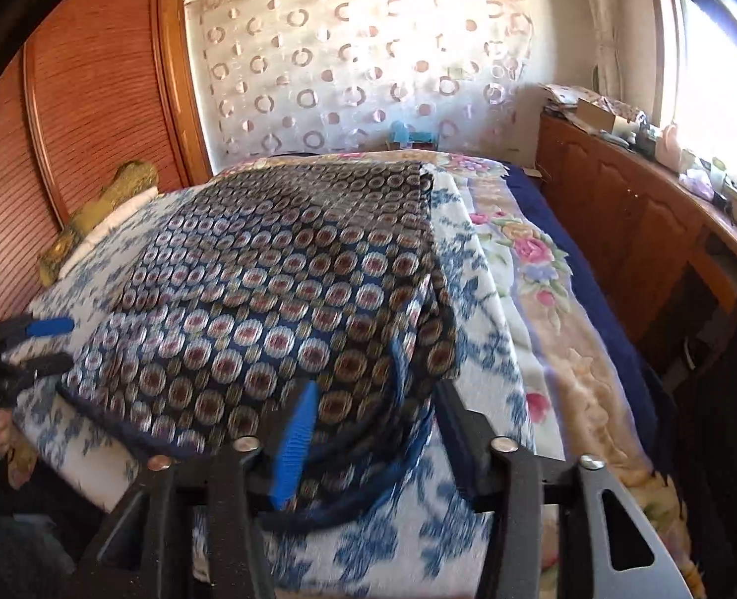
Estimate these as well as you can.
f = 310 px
Is the surface at (611, 242) nearer the camera than the surface at (232, 81), or is it the reverse?
(a) the surface at (611, 242)
(b) the surface at (232, 81)
a
Could you estimate how much farther the surface at (568, 175) is from the camera than the surface at (574, 426)?
(a) 1.0 meters
(b) 0.7 meters
a
depth of the surface at (363, 49)
(a) 1.5 meters
(b) 2.3 meters
a
Measure the straight-line distance from the surface at (574, 426) to the surface at (232, 81).
(a) 1.5 meters
(b) 4.1 meters
(c) 0.9 meters
(d) 2.5 meters
d
Could you tell me how far apart the surface at (529, 115) and the surface at (498, 260) really are?
(a) 1.6 meters
(b) 0.7 meters
a
